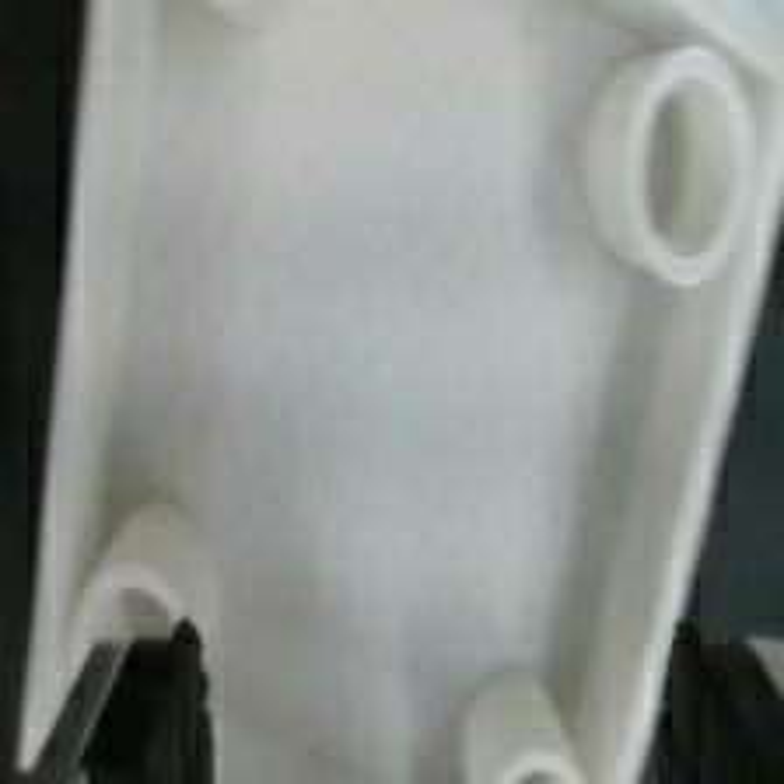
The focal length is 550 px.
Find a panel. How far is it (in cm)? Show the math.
Position in the image: (386, 351)
Endpoints: (59, 353), (728, 415)
Size in pixels = √((728 − 59)² + (415 − 353)²) = 672 px
Physical size ≈ 19.4 cm
Depth = focal length × physical size / size in pixels = 550 × 19.4 / 672 = 15.9 cm
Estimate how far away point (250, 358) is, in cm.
17.0
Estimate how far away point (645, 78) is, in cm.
15.3
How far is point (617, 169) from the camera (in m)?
0.154
